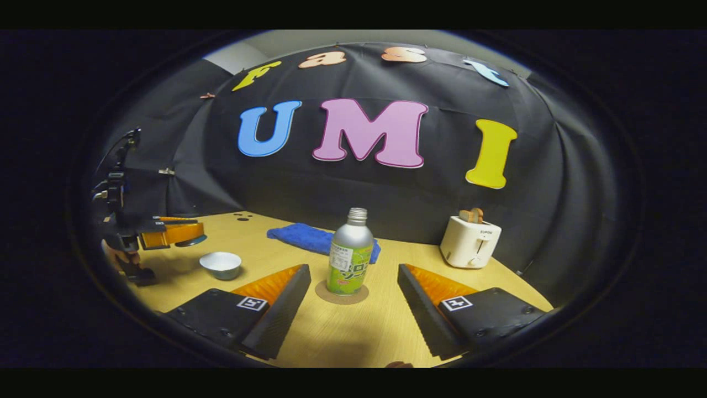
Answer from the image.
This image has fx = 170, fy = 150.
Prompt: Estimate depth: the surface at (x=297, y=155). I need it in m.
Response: 0.538 m

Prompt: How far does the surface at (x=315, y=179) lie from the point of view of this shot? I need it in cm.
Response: 56.2 cm

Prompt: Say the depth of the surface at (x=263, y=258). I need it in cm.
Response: 33.3 cm

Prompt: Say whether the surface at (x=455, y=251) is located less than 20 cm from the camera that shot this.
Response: No

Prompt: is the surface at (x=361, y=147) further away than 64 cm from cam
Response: No

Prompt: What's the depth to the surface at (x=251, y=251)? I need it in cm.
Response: 35.2 cm

